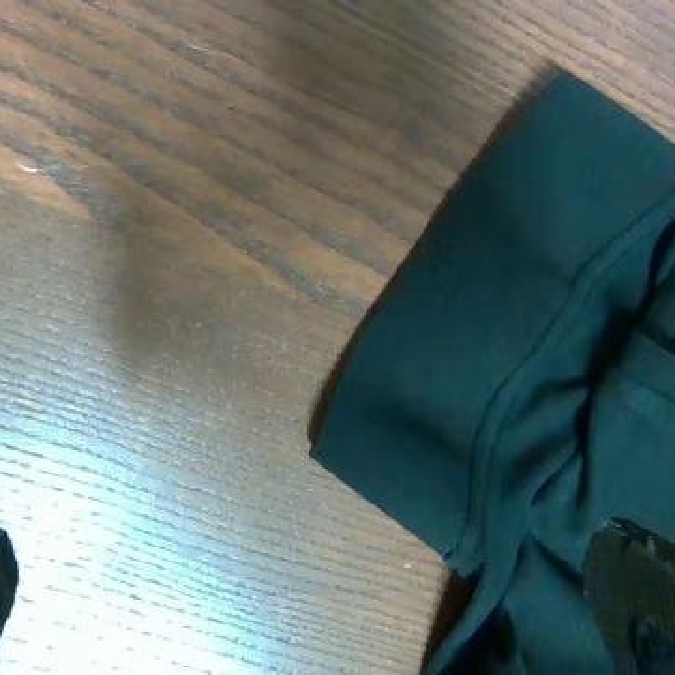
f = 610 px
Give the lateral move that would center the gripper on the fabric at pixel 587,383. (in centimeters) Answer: Right by 11.6 cm.
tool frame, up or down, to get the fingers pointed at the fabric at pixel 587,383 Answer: Down.
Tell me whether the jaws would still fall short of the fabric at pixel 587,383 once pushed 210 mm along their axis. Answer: Nope.
